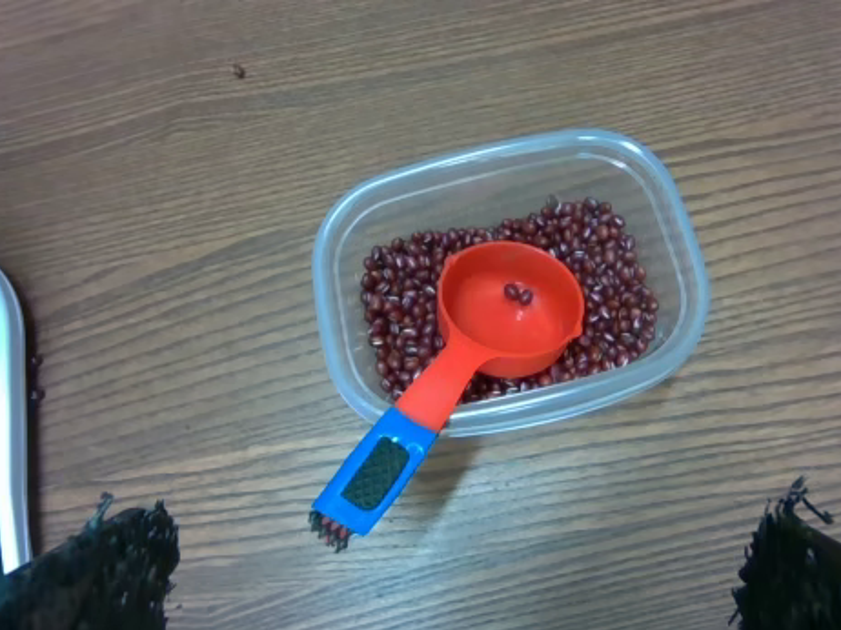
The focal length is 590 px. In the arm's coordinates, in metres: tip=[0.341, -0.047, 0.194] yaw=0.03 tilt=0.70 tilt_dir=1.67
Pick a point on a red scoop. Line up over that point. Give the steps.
Red scoop: pixel (508, 314)
Going straight down, the gripper lands at: (491, 505)
Gap right in the image ≈ 0.010 m
Gap up in the image ≈ 0.089 m
Image right, in the arm's axes = (cos(yaw), sin(yaw)) = (cos(0.03), sin(0.03)) = (1.000, 0.030)
Image up, in the arm's axes = (-sin(yaw), cos(yaw)) = (-0.030, 1.000)
Move = gap right * image right + gap up * image up = 0.010 * (1.000, 0.030) + 0.089 * (-0.030, 1.000) = (0.007, 0.089) m
Target = tip + move = (0.341, -0.047) + (0.007, 0.089) = (0.348, 0.042) m
Length of the move = sqrt(0.007^2 + 0.089^2) = 0.089 m
Lined up before moving (within 0.02 m)? 0.089 >= 0.02, so no
